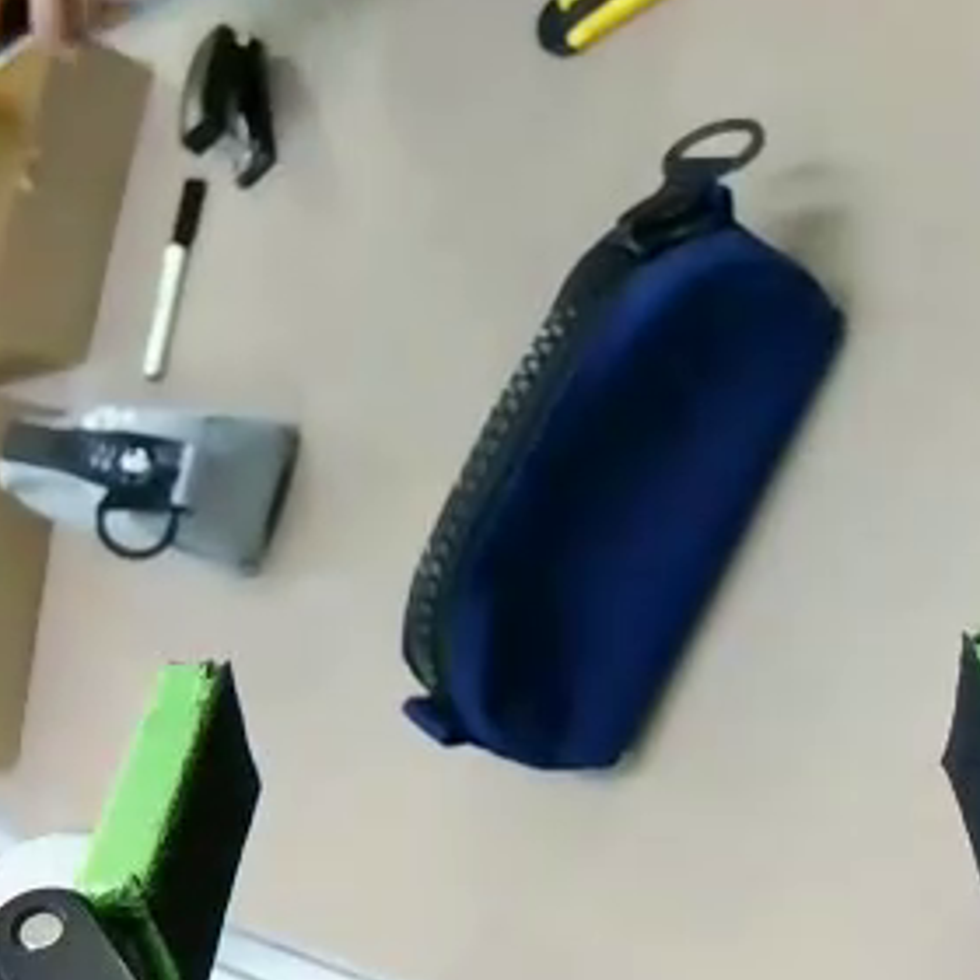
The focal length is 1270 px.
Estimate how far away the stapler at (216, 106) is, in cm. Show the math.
Physical size ~ 5.6 cm
Opposite edges: (183, 106), (271, 106)
Size in the image = 271 - 183 = 88 px
Depth = focal length * physical size / size in the image = 1270 * 5.6 / 88 = 80.8 cm
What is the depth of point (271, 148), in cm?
77.0
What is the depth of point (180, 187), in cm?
81.8
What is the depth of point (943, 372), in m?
0.44
